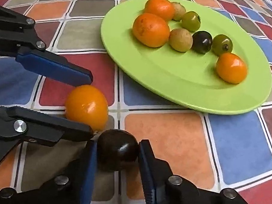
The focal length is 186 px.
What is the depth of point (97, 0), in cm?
28.6
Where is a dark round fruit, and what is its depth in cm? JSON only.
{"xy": [117, 150], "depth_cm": 11.2}
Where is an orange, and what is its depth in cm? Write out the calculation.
Pixel: (87, 107)
Edge pixels: (67, 96), (108, 116)
Span in pixels = √((108 − 67)² + (116 − 96)²) = 46 px
Actual span ≈ 3.2 cm
Distance = focal length × actual span / span in pixels = 186 × 3.2 / 46 = 12.9 cm
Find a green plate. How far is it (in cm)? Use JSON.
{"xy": [181, 80], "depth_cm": 16.6}
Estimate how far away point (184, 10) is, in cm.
23.0
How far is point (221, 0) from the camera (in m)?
0.35
